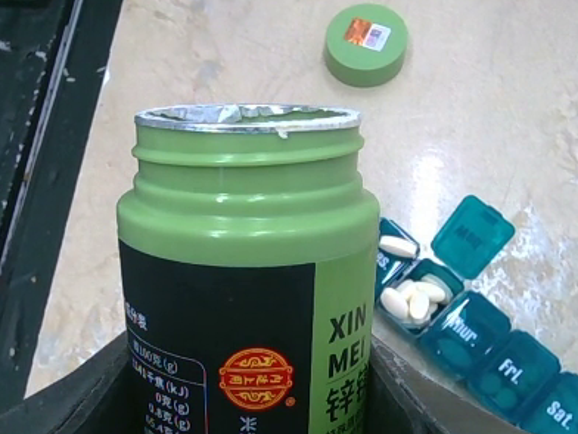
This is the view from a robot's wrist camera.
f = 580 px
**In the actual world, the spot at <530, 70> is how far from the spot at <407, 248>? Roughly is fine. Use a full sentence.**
A straight line from the spot at <530, 70> to the spot at <407, 248> would be 15 centimetres long.

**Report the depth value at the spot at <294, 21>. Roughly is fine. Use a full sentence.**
The camera sees the spot at <294, 21> at a depth of 39 centimetres.

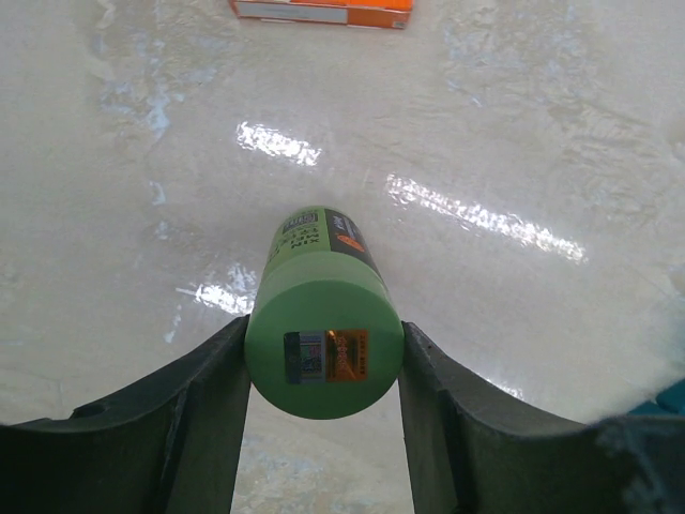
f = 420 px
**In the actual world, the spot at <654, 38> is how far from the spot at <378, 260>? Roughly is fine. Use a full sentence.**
A straight line from the spot at <654, 38> to the spot at <378, 260> would be 21 centimetres long.

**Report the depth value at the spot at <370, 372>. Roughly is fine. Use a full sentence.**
The camera sees the spot at <370, 372> at a depth of 13 centimetres.

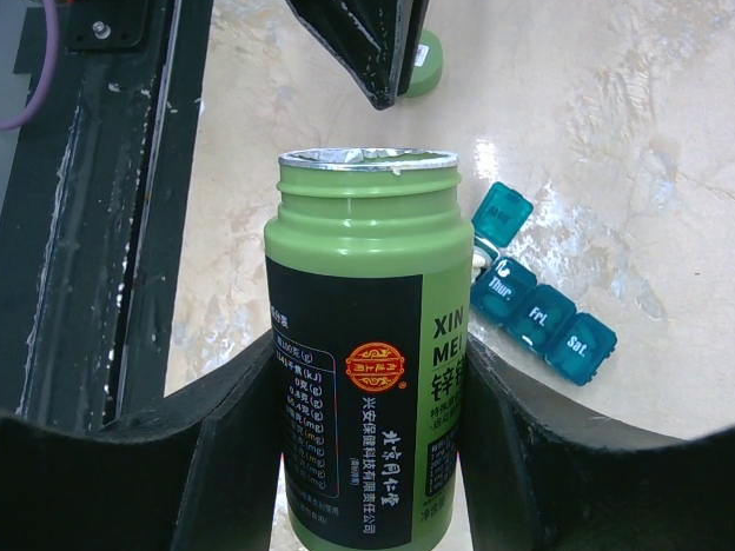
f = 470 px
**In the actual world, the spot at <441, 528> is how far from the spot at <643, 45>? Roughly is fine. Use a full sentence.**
A straight line from the spot at <441, 528> to the spot at <643, 45> would be 37 centimetres long.

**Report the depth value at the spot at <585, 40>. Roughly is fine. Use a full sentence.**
The camera sees the spot at <585, 40> at a depth of 34 centimetres.

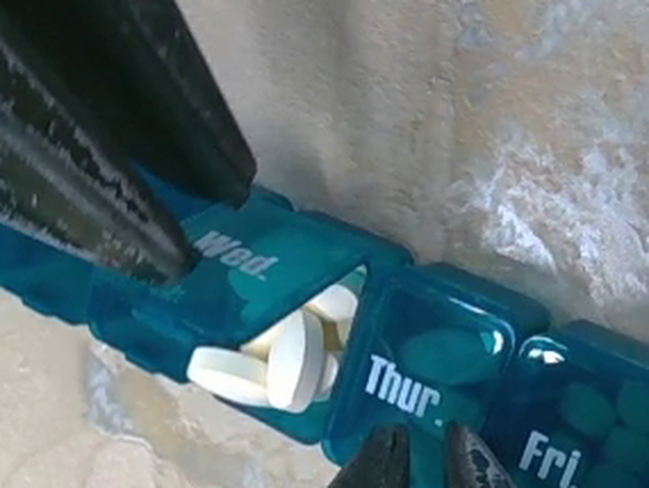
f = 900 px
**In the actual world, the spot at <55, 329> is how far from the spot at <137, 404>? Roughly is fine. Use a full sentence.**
A straight line from the spot at <55, 329> to the spot at <137, 404> would be 3 centimetres long.

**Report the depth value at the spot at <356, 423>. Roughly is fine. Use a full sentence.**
The camera sees the spot at <356, 423> at a depth of 16 centimetres.

